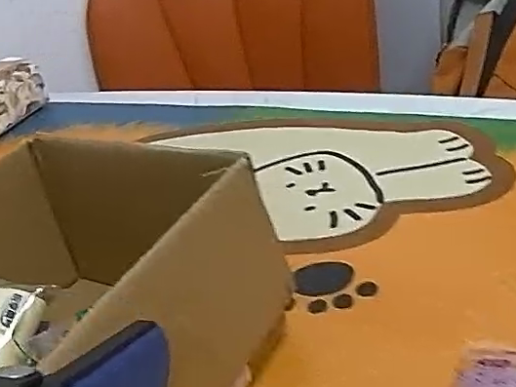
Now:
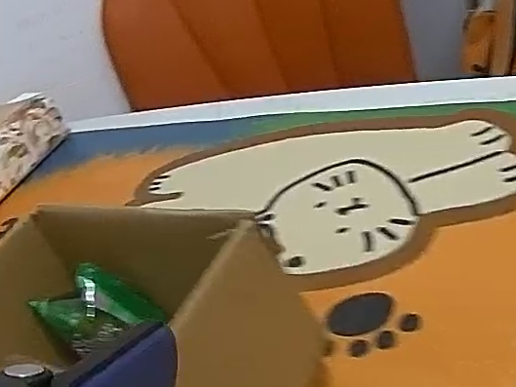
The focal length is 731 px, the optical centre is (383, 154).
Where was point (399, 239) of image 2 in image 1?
[363, 220]
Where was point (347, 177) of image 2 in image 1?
[318, 165]
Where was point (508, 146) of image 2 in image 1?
[471, 154]
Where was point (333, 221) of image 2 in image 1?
[301, 200]
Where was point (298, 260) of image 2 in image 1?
hidden
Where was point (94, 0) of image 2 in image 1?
out of view
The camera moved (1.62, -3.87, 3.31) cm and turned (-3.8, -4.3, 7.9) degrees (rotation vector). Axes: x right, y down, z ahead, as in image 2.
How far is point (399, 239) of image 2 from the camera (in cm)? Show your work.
Match in image 1: (363, 220)
Lens distortion: small
Without the rotation = (363, 220) rotated by (3.8, 4.3, -7.9) degrees = (424, 170)
Disparity in y = 170 - 239 = -69 px
Pixels from centre = 170 - 154 = 16 px
Depth = (focal length · move down - pixels from centre · move ahead) / disparity = (731 · (-3.87) - 16 · 3.31) / (-69) = (-2828.97 - 52.96) / (-69) = -2881.93 / (-69) = 41.8 cm
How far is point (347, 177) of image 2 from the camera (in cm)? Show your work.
Match in image 1: (318, 165)
Lens distortion: small
Without the rotation = (318, 165) rotated by (3.8, 4.3, -7.9) degrees = (372, 122)
Disparity in y = 122 - 177 = -55 px
Pixels from centre = 122 - 154 = -32 px
Depth = (focal length · move down - pixels from centre · move ahead) / disparity = (731 · (-3.87) - (-32) · 3.31) / (-55) = (-2828.97 - (-105.92)) / (-55) = -2723.05 / (-55) = 49.5 cm
